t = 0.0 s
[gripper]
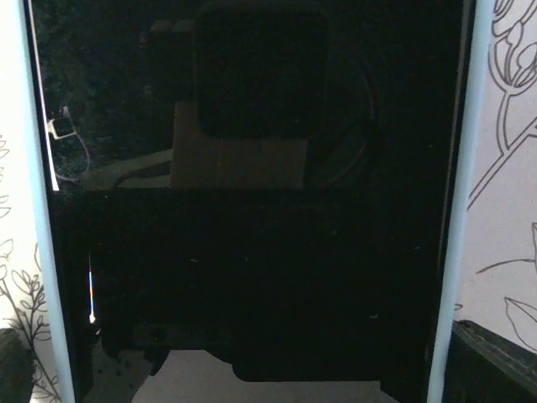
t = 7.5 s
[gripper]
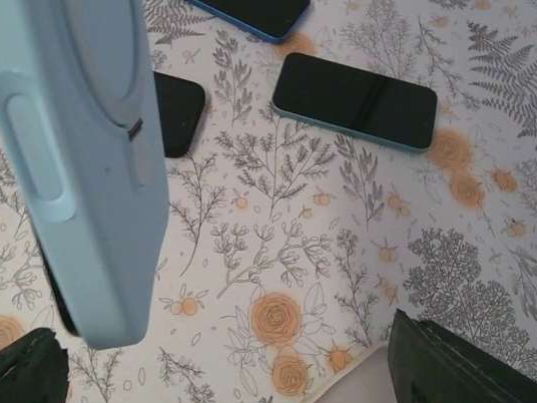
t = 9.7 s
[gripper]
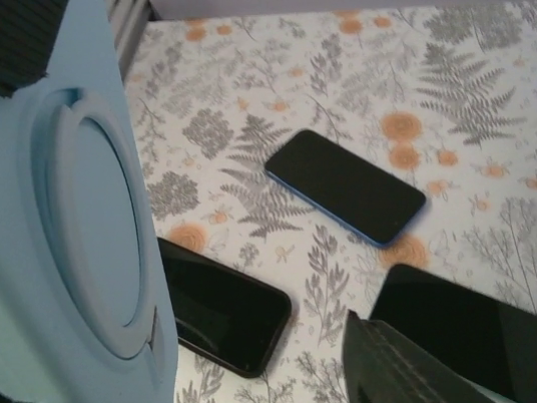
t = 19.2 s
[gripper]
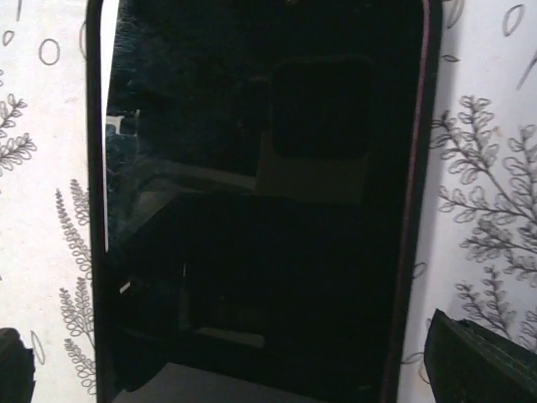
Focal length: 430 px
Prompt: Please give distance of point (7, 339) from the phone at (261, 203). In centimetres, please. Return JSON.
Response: {"result_cm": 6.3}

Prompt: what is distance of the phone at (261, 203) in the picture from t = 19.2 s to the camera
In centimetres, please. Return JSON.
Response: {"result_cm": 10.7}

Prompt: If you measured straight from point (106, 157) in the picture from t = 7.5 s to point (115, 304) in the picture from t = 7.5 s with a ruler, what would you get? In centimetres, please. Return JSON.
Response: {"result_cm": 3.1}

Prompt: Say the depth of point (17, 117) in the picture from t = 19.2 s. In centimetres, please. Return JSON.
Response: {"result_cm": 10.8}

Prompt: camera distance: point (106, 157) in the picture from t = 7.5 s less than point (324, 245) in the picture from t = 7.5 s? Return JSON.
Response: {"result": true}

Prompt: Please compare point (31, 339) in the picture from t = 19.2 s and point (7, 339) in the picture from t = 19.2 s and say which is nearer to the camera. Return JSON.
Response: {"result": "point (7, 339) in the picture from t = 19.2 s"}

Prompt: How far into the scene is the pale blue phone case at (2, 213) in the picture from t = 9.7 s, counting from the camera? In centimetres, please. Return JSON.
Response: {"result_cm": 5.8}

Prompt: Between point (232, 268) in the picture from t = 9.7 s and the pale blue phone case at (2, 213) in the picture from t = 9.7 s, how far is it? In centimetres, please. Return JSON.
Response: {"result_cm": 33.7}

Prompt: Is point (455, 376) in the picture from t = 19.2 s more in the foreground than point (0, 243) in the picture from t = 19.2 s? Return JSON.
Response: {"result": true}

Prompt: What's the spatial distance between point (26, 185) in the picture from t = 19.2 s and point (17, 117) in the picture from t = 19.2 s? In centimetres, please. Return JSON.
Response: {"result_cm": 1.9}

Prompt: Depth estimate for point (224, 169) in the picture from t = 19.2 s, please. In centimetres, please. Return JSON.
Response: {"result_cm": 10.5}

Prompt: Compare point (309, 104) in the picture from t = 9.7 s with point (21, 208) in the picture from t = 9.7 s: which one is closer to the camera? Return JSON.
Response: {"result": "point (21, 208) in the picture from t = 9.7 s"}

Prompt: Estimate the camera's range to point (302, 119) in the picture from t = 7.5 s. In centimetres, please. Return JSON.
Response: {"result_cm": 39.2}

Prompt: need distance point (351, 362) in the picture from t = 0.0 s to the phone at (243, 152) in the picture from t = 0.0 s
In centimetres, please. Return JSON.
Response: {"result_cm": 4.9}

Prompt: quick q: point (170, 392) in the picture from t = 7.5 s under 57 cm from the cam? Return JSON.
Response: {"result": true}

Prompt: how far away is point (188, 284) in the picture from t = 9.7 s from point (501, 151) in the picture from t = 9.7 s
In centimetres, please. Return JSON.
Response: {"result_cm": 32.9}

